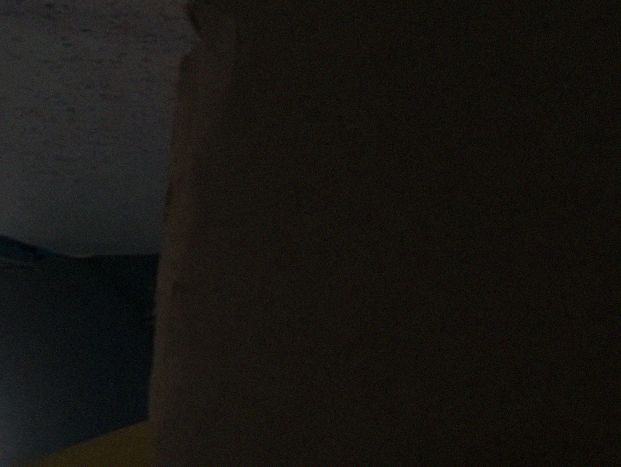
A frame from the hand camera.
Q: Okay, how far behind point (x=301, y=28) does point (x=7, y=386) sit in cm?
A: 76.8 cm, approximately.
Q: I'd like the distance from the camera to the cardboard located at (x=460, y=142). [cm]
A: Its depth is about 6.0 cm.
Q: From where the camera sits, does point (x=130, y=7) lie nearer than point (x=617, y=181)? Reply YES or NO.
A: NO
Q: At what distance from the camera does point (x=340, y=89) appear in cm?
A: 6.2 cm.
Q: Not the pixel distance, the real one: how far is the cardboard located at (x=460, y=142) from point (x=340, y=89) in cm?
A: About 0.9 cm, straight-line.
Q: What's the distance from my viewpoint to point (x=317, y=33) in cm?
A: Maybe 6.2 cm.
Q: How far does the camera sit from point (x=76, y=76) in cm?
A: Roughly 25.4 cm from the viewpoint.
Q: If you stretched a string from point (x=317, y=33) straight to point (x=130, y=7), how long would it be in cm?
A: About 15.0 cm.
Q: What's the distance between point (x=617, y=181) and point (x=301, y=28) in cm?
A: approx 2.4 cm
